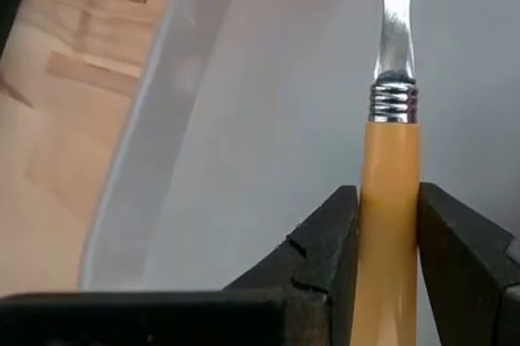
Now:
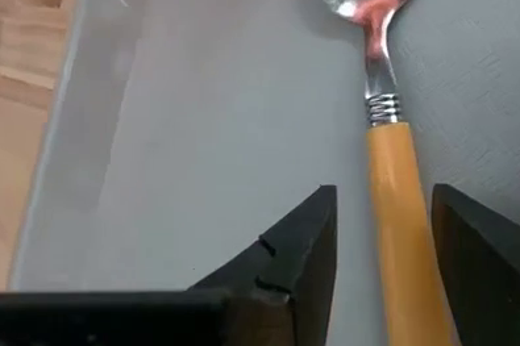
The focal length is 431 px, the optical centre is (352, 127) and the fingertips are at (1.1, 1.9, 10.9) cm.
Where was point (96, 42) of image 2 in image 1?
[179, 47]
